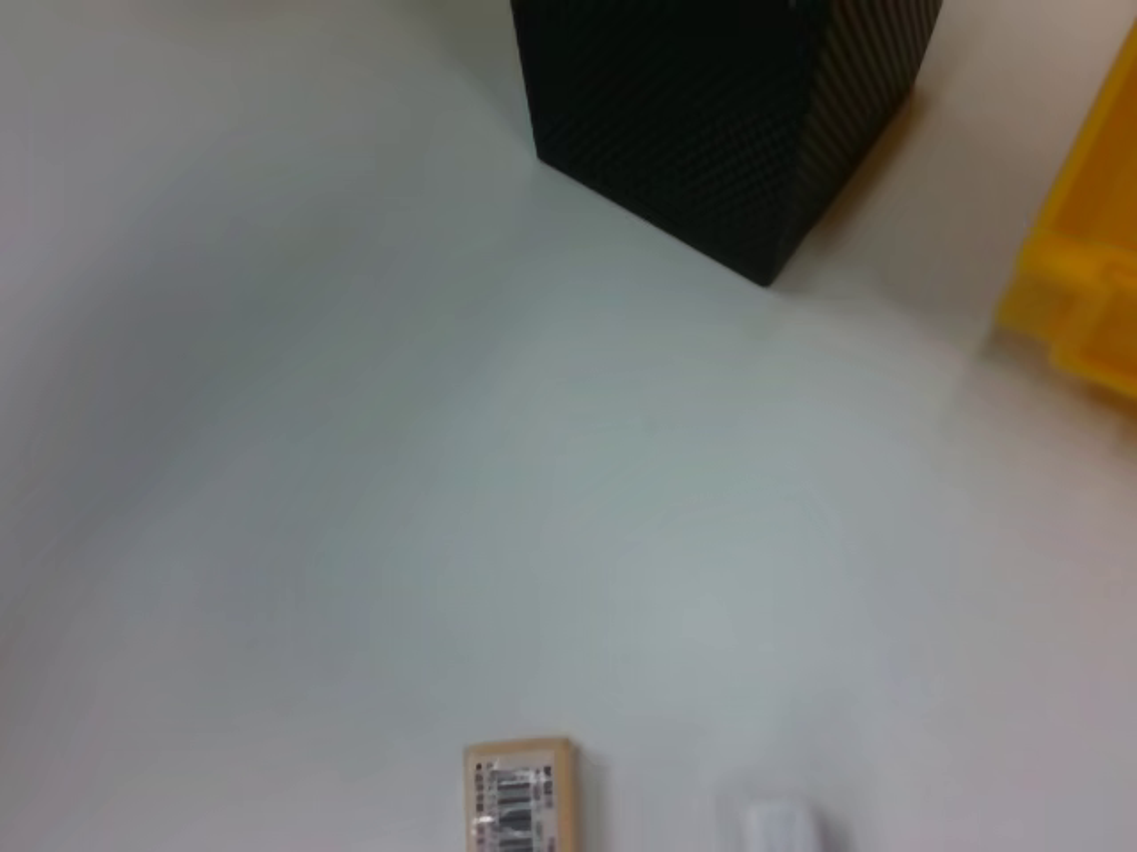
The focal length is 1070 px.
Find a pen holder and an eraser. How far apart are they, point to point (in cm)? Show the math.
Pen holder: pixel (729, 107), depth ≈ 21.1 cm
Eraser: pixel (519, 801), depth ≈ 21.5 cm
Offset across the image ≈ 14.3 cm
Depth offset = 21.5 − 21.1 = 0.4 cm
Total distance = √(offset across the image² + depth offset²) = √(14.3² + 0.4²) = 14.3 cm
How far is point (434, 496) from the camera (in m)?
0.251
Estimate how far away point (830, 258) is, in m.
0.265
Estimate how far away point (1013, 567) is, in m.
0.237
